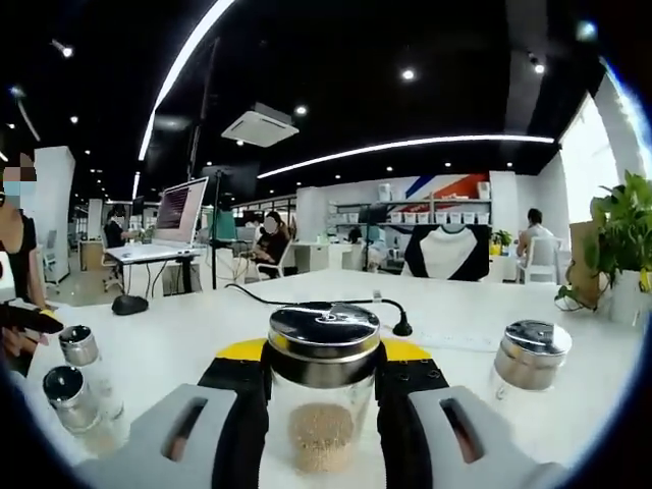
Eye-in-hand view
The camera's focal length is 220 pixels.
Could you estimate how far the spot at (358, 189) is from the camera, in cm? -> About 549.5 cm
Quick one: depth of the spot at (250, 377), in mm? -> About 65 mm
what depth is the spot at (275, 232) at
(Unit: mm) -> About 2563 mm
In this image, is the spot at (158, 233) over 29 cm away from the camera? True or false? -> True
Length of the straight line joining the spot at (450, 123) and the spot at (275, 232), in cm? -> About 340.5 cm
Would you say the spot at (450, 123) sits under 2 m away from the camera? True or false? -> False
